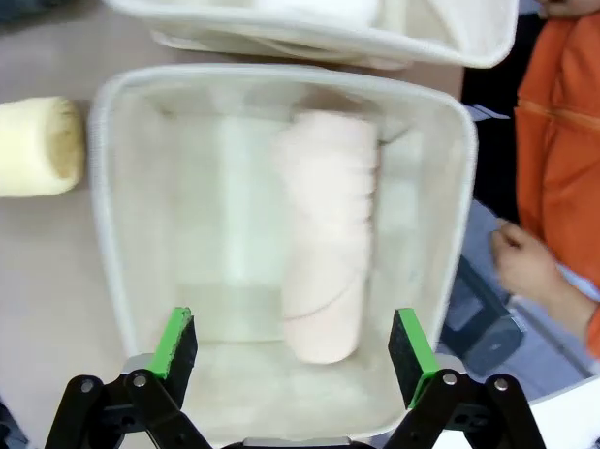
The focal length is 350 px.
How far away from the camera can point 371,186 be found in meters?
0.257

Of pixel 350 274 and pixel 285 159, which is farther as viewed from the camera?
pixel 350 274

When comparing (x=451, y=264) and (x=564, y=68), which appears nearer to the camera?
(x=451, y=264)

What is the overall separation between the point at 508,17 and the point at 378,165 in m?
0.164

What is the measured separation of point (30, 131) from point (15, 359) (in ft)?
1.092

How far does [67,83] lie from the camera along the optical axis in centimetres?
24.1

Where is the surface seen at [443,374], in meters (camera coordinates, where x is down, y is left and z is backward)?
(0.045, -0.043, -0.094)

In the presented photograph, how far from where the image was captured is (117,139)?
0.175 m

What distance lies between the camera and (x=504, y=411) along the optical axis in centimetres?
7.4

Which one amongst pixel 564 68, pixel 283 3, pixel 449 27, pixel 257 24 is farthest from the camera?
pixel 564 68

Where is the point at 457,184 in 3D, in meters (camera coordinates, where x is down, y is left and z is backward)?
(-0.026, -0.099, -0.207)

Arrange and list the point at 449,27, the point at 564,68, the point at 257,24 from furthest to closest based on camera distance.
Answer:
the point at 564,68 > the point at 449,27 > the point at 257,24

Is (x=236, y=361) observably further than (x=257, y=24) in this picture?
Yes

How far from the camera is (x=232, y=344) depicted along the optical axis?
0.352m

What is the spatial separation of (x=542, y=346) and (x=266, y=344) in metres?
1.842

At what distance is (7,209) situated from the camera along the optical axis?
10.45 inches

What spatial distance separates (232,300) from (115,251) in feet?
0.554

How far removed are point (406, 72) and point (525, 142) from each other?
0.726 ft

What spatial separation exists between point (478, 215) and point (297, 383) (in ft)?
3.995

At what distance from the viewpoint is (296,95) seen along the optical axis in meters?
0.215

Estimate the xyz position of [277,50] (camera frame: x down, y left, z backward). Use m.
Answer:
(-0.132, 0.017, -0.245)

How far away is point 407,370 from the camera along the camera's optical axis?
0.372 ft

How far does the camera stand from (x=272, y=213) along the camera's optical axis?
12.28 inches
